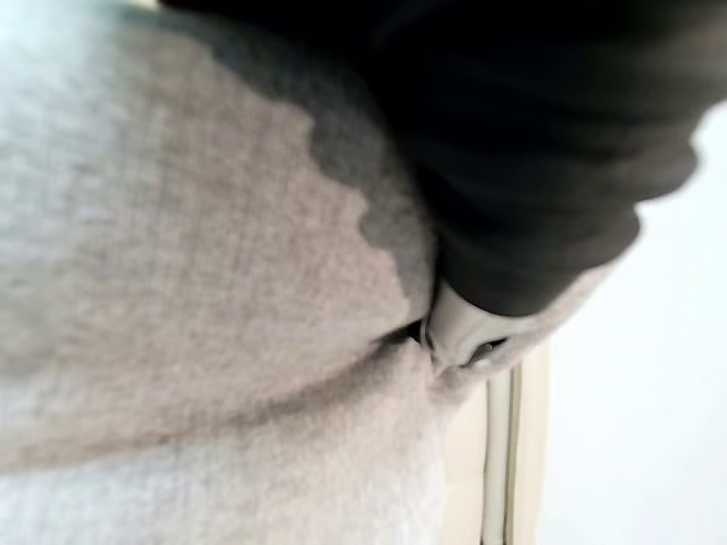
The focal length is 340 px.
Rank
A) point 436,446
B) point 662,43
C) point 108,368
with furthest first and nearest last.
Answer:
point 436,446 > point 108,368 > point 662,43

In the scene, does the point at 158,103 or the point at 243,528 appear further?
the point at 243,528

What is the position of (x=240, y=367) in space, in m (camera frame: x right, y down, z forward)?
(-0.027, 0.018, 0.070)

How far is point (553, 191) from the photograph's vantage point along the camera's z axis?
0.050 m

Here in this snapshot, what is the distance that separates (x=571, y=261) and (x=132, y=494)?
0.090 m

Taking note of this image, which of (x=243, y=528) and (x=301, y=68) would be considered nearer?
(x=301, y=68)

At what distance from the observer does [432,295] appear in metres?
0.078

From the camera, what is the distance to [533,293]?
0.216ft

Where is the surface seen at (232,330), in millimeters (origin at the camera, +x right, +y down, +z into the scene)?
(-27, 9, 65)

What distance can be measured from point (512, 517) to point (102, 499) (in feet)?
2.819

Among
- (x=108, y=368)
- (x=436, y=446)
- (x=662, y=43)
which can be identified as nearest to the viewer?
(x=662, y=43)

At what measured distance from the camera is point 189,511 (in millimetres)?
68

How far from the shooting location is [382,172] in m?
0.066

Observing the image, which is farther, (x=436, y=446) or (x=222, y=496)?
(x=436, y=446)

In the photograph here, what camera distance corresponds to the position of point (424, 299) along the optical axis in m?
0.078

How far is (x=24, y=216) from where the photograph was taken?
42 mm

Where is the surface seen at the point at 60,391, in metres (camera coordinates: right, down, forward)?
(-0.051, 0.018, 0.056)

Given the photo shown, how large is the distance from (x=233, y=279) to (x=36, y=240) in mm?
24

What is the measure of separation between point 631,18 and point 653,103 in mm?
16

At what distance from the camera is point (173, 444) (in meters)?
0.066

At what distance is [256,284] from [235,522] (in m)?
0.054

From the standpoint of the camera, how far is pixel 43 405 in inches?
2.20

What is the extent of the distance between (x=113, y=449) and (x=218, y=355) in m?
0.024
